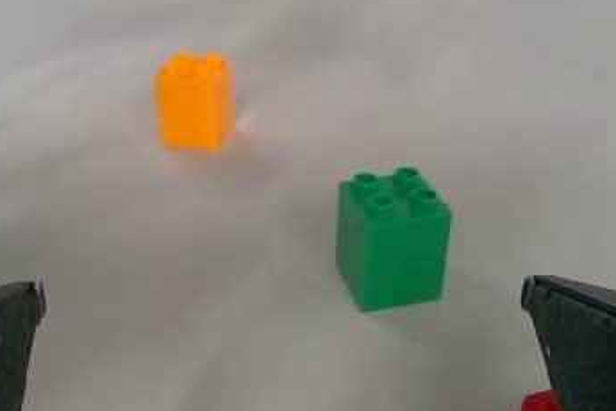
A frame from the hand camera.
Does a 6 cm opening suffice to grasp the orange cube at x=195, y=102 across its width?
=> yes
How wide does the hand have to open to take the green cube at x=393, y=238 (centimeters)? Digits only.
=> 4.2
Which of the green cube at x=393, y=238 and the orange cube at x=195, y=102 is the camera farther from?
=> orange cube
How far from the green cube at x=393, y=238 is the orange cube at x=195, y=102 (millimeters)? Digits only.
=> 153
